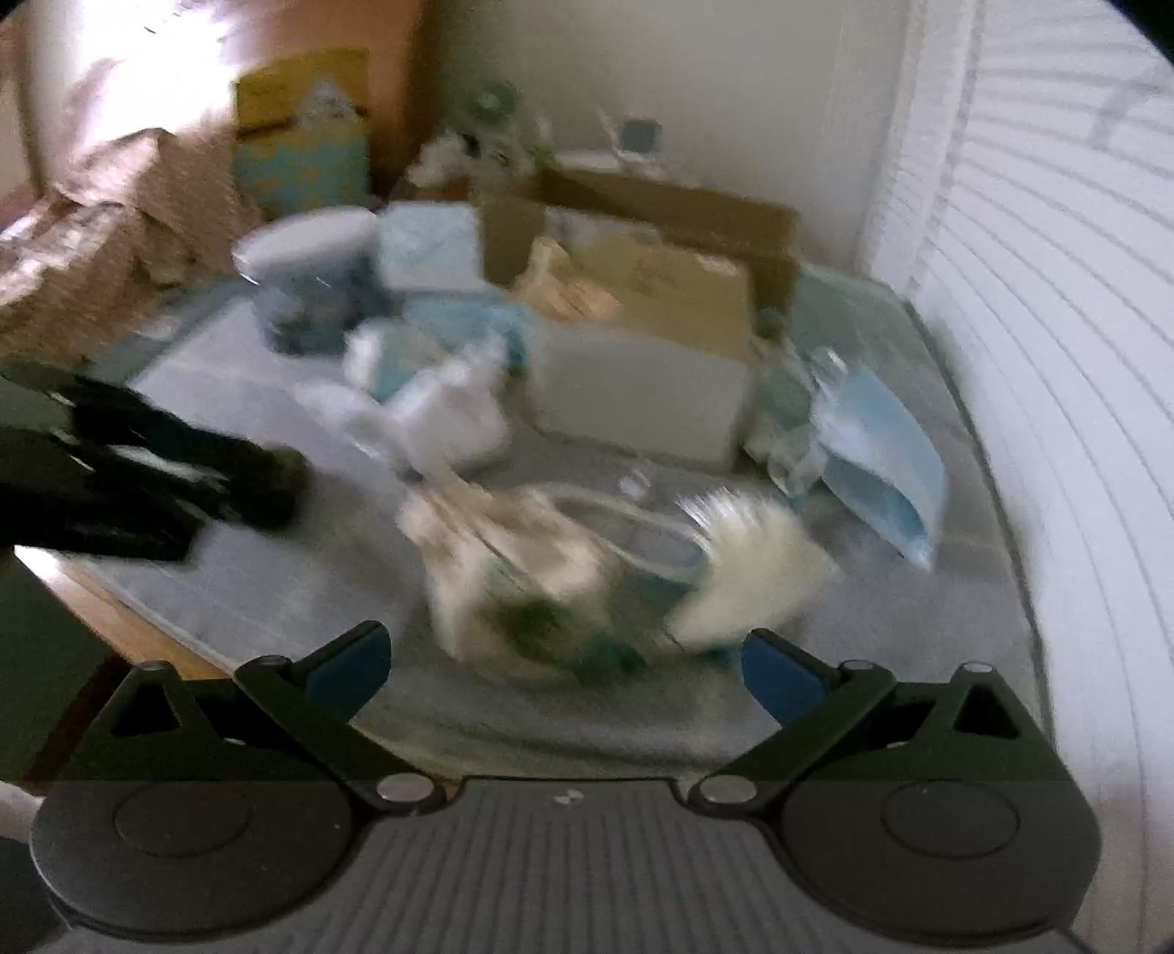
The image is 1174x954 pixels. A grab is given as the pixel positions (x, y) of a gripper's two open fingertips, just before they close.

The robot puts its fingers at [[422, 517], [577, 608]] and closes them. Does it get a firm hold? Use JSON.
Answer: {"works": false, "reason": "finger_hits_object"}

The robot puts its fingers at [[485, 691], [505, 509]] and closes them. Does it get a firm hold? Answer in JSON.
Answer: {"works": true}

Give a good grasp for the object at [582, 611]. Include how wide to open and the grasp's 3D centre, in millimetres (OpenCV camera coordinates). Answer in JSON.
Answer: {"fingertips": [[407, 627], [621, 553]], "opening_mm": 80, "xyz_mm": [-18, 30, 186]}

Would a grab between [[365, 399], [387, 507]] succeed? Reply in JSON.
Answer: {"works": true}

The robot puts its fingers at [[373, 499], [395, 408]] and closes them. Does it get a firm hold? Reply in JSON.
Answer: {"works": true}

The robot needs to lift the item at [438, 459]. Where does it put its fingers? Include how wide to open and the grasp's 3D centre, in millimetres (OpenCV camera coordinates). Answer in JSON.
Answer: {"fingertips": [[371, 505], [388, 401]], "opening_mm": 74, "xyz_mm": [-86, -26, 237]}

